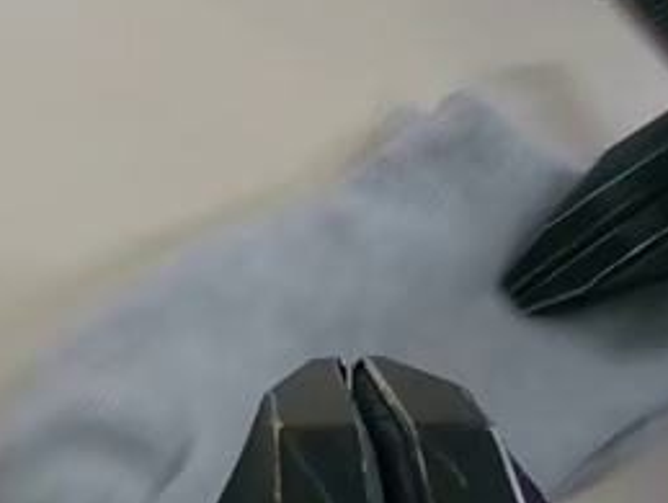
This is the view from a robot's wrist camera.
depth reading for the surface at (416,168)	214 millimetres
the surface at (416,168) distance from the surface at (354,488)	147 millimetres
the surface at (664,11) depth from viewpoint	243 millimetres
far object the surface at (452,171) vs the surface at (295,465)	The surface at (452,171)
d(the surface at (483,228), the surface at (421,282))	22 millimetres
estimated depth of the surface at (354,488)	71 millimetres
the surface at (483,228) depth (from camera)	218 millimetres
